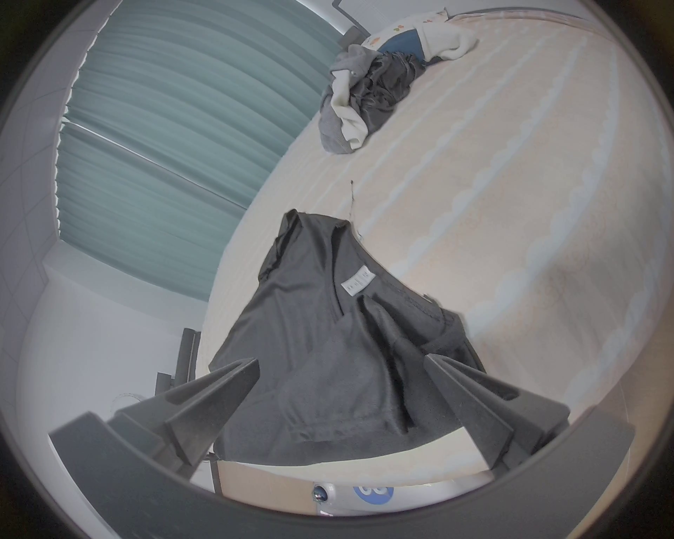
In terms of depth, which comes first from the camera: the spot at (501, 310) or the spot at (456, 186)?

the spot at (501, 310)

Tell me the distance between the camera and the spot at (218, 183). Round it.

1.35 m

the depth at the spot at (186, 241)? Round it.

1.60 m

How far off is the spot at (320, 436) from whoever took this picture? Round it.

0.13 m

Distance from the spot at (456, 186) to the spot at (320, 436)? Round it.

0.27 m

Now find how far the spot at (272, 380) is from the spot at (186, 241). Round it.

2.10 m

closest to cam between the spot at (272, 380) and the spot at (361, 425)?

the spot at (361, 425)

